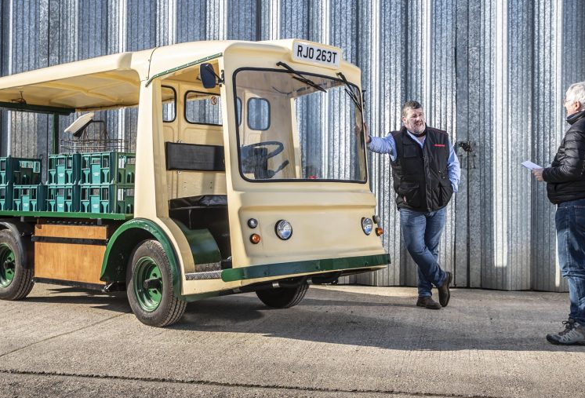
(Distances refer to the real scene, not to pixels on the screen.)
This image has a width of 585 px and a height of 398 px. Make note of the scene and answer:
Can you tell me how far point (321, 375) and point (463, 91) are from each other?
5.35 m

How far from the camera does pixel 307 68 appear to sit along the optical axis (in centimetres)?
637

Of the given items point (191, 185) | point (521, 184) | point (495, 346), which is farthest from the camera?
point (521, 184)

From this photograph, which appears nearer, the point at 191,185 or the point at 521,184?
the point at 191,185

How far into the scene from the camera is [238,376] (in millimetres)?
4752

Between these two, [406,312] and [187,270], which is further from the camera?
[406,312]

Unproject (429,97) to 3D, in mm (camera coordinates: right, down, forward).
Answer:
(1715, -1269, 9228)

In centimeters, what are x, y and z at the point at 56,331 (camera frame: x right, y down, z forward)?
(-198, 111, 621)

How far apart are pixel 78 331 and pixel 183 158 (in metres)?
1.77

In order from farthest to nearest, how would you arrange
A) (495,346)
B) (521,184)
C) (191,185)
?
(521,184) > (191,185) > (495,346)

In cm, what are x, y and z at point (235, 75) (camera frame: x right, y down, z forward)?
(-46, -100, 597)

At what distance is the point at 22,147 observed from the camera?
10.4m

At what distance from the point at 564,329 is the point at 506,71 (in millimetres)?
4019

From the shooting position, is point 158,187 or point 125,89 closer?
point 158,187

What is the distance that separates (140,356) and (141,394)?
0.93m

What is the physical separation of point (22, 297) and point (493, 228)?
548 centimetres

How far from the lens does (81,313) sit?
23.4 ft

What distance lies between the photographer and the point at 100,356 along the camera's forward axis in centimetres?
527

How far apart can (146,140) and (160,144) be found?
13cm

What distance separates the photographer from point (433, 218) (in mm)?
7287

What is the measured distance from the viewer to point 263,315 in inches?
275

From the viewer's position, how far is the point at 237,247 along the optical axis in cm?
569

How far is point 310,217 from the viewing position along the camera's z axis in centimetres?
605
